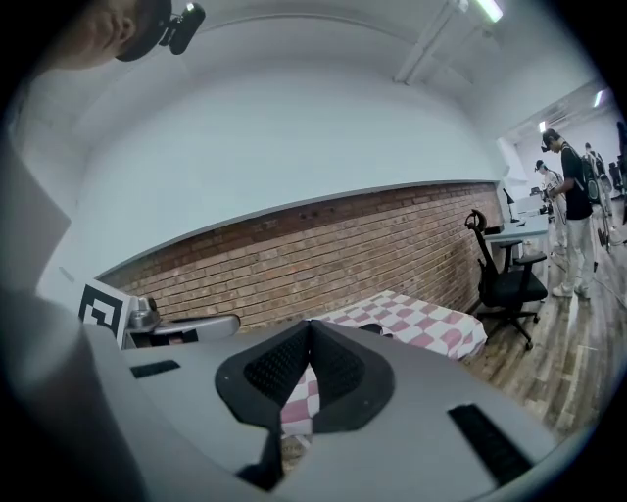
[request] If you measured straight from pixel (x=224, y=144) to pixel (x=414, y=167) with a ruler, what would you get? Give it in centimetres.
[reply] 131.3 centimetres
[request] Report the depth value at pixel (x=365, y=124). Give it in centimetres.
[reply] 87.2 centimetres
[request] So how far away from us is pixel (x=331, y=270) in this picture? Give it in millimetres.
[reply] 908 millimetres
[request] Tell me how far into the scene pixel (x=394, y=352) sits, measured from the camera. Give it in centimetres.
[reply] 6.1 centimetres
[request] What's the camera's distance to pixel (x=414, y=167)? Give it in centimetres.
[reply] 90.9 centimetres
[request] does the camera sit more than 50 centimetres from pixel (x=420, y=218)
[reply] Yep
